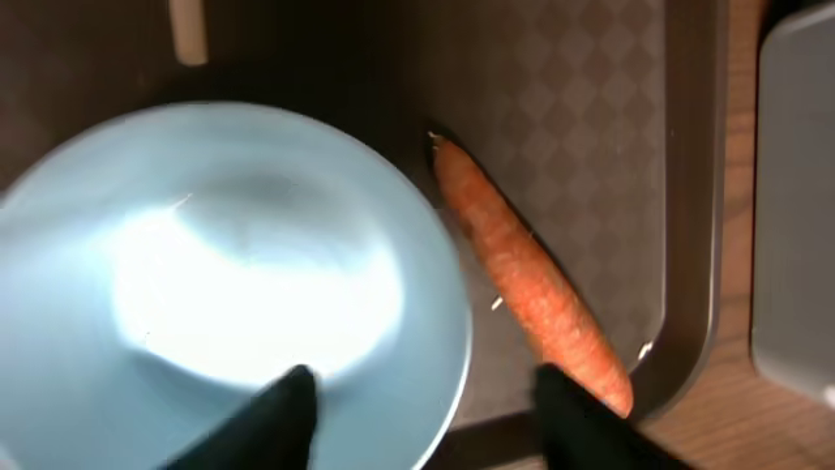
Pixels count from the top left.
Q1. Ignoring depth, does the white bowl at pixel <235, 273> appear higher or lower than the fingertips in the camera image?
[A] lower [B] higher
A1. [B] higher

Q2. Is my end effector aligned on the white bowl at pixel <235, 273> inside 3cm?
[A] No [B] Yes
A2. [A] No

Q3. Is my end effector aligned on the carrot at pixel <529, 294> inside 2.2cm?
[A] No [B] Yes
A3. [A] No

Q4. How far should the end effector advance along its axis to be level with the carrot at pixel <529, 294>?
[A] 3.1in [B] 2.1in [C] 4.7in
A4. [B] 2.1in

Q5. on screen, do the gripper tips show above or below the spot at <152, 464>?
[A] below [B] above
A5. [B] above

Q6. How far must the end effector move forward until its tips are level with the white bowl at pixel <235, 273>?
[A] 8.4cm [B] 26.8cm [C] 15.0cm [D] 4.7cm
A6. [D] 4.7cm

